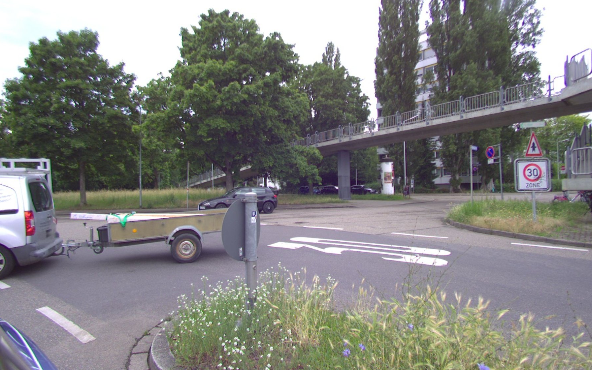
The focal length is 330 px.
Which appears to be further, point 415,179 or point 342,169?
point 415,179

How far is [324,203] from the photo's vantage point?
1013 inches

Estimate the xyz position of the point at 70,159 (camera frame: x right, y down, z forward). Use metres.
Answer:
(-14.73, -1.65, 21.22)

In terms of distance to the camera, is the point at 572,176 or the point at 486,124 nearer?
the point at 572,176

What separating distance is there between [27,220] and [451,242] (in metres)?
8.74

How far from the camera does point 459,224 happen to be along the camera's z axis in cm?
1182

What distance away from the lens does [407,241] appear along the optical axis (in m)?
8.20

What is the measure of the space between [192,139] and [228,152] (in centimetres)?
279

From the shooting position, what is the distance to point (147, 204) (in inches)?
987

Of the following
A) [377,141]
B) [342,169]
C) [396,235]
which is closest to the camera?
[396,235]

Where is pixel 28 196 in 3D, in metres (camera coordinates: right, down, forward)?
(-4.48, 0.18, 5.42)

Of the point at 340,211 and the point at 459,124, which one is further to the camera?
the point at 459,124

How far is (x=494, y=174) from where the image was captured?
149 ft

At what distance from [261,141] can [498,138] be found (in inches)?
1162

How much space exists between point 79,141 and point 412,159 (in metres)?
40.0

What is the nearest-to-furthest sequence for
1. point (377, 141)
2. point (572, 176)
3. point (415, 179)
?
point (572, 176) < point (377, 141) < point (415, 179)

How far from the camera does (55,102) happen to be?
19.7 metres

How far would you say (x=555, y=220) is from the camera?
32.6 feet

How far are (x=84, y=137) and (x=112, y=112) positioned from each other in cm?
281

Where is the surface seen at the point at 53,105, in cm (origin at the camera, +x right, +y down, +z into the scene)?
(-1701, -543, 2272)

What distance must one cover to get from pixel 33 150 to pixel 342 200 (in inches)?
924

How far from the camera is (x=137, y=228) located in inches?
241

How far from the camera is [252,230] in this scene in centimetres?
664
